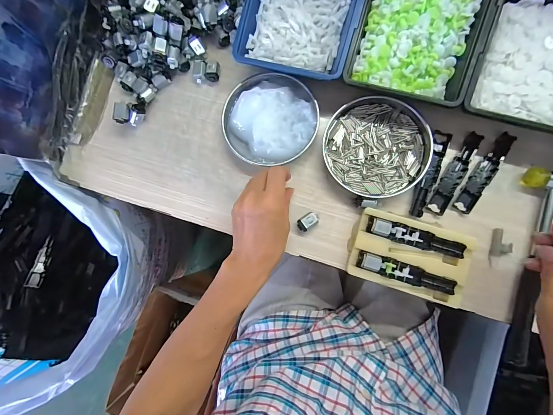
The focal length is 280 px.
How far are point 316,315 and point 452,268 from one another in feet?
0.709

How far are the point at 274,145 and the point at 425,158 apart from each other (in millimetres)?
199

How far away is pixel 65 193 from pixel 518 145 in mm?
636

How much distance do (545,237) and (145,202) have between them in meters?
0.477

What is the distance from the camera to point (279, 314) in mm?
443

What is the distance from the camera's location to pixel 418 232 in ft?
1.130

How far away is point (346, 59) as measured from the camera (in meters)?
0.343

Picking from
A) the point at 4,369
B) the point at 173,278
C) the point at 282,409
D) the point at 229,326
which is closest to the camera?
the point at 282,409

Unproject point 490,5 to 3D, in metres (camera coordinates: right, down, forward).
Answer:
(0.246, -0.232, 0.316)

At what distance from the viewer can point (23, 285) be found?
532mm

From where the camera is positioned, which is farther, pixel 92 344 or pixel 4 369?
pixel 4 369

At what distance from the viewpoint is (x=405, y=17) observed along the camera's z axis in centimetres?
33.9

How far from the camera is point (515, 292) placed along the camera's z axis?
0.344m

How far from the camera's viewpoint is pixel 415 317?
422 mm

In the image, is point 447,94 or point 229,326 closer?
point 229,326

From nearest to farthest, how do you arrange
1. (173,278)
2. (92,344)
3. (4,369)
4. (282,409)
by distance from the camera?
(282,409) → (92,344) → (4,369) → (173,278)

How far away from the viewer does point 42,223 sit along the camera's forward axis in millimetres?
554

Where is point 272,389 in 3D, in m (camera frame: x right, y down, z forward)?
(-0.004, 0.198, 0.299)

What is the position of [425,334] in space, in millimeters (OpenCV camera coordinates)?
(229, 194, 422)

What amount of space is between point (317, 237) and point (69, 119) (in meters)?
0.409

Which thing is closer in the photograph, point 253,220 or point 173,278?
point 253,220

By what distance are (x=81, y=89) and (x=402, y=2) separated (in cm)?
47.0

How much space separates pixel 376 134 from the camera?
377 millimetres
